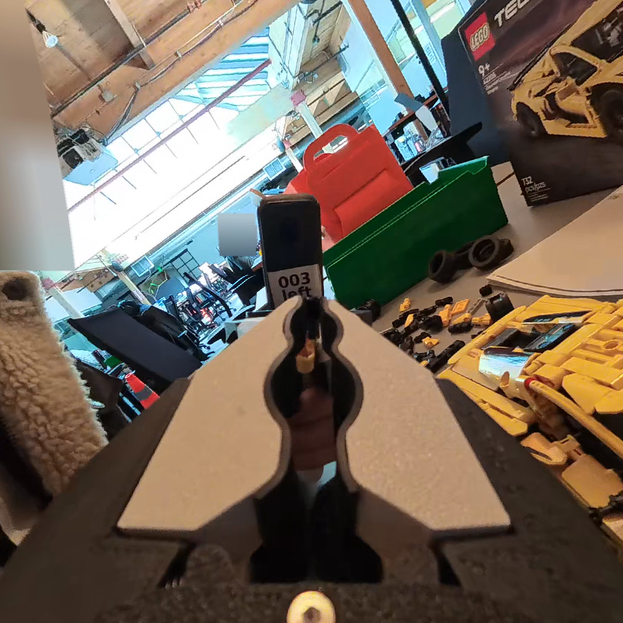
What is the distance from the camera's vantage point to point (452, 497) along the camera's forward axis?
6.5cm

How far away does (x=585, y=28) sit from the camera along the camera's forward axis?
1.405 ft

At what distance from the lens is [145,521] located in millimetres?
63

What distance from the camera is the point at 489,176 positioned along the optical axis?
23.11 inches

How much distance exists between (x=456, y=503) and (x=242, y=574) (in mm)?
41

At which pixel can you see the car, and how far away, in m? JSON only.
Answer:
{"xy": [604, 362], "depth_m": 0.168}

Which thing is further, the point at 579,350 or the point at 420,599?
the point at 579,350

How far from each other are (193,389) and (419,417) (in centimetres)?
5.1

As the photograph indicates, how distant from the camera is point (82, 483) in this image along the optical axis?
0.069 metres

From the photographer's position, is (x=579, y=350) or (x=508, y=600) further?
(x=579, y=350)

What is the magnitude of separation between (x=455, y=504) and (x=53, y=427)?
0.279 m

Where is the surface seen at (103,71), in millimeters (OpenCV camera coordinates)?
(-2224, -2542, 4554)

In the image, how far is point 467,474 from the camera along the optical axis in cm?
6.9

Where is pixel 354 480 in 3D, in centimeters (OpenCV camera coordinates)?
(0.8, 3.1, 6.9)

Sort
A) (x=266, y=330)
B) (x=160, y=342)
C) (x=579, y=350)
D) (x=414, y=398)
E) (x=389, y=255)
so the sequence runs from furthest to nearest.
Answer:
(x=160, y=342) → (x=389, y=255) → (x=579, y=350) → (x=266, y=330) → (x=414, y=398)

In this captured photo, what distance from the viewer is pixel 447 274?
1.776 ft

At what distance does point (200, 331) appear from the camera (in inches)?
192.03
